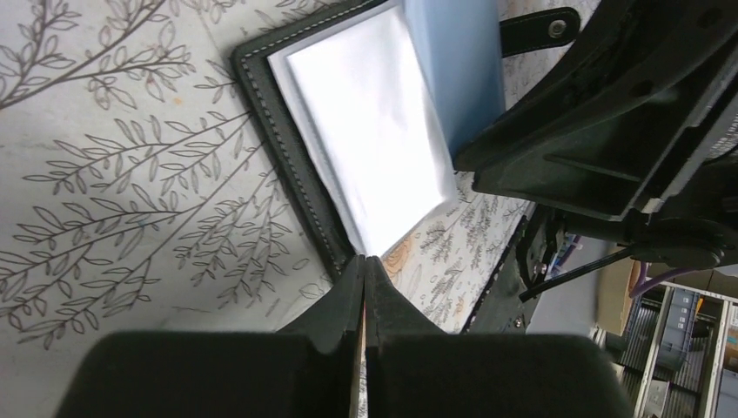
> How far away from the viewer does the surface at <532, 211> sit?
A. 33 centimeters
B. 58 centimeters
A. 33 centimeters
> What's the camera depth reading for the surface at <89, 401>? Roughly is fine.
3 centimeters
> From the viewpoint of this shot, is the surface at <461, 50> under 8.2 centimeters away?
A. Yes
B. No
B. No
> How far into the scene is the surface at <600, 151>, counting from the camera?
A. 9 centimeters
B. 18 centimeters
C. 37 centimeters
B. 18 centimeters
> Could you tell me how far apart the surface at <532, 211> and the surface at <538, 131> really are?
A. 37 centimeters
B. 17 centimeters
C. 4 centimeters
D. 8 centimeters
B. 17 centimeters
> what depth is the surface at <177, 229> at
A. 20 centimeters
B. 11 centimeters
B. 11 centimeters
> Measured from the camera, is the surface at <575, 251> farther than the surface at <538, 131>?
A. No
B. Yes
B. Yes
